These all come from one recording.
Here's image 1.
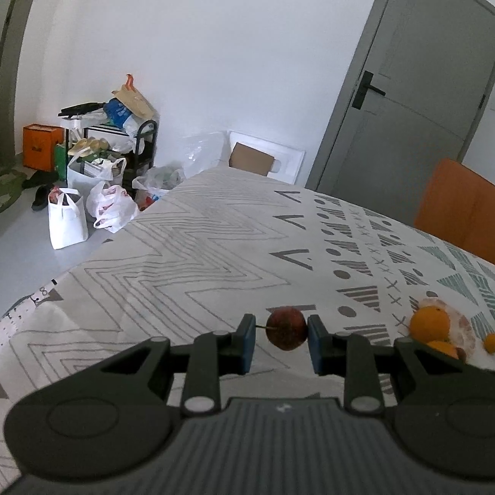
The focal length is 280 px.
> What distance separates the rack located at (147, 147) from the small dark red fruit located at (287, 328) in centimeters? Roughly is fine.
178 centimeters
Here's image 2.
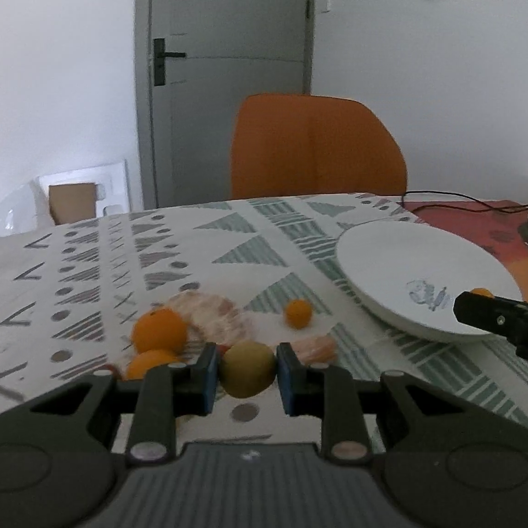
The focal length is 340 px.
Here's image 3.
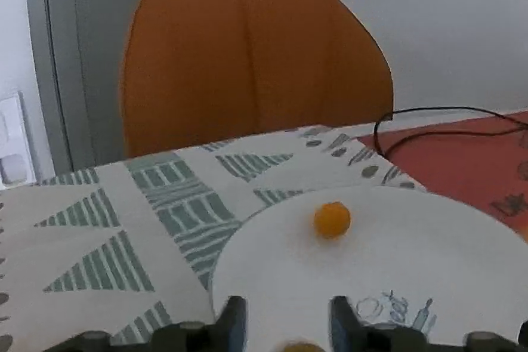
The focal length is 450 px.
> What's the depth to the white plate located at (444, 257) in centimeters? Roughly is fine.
30 centimeters
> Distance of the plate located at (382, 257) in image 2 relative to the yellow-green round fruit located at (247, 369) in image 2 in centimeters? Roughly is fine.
28 centimeters
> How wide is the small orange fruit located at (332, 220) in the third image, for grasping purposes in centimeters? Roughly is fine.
3 centimeters
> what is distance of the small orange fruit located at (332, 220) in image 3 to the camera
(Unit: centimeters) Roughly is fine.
30 centimeters
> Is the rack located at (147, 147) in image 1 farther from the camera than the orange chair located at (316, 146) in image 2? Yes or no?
yes
